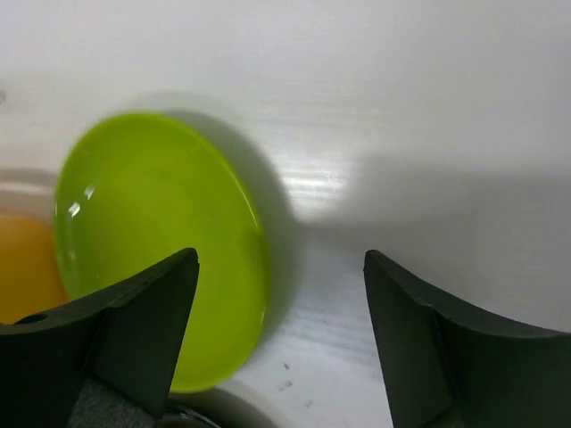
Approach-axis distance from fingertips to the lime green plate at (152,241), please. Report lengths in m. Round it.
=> 0.03 m.
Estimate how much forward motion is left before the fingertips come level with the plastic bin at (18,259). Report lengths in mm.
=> 27 mm.
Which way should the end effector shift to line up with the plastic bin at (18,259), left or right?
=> Left.
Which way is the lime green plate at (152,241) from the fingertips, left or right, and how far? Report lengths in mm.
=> 75 mm left.
